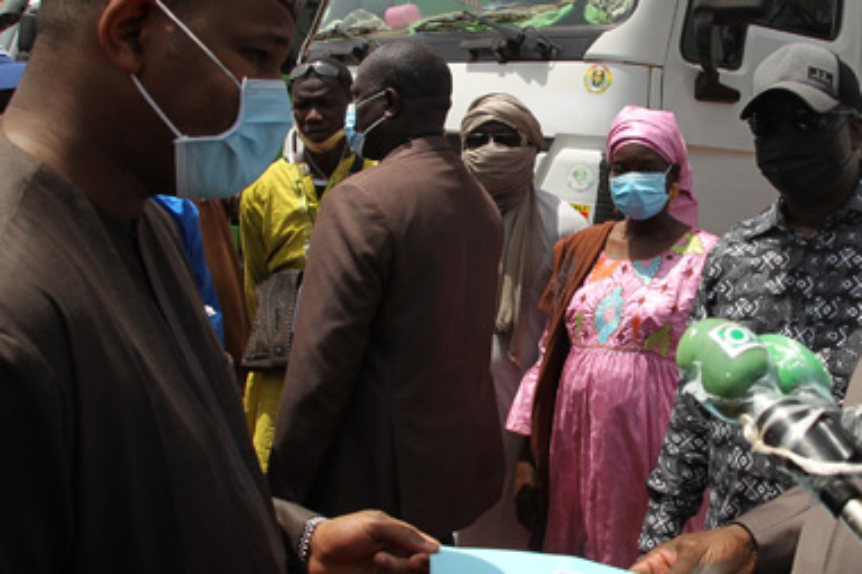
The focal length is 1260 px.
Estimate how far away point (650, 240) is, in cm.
223.5
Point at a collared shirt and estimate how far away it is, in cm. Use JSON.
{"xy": [795, 308], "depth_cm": 168.9}
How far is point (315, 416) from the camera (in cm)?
183.4
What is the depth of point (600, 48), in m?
2.510
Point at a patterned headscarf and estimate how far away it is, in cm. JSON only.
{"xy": [512, 206], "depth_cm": 254.7}
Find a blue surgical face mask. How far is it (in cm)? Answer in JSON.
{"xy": [234, 143], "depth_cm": 120.4}
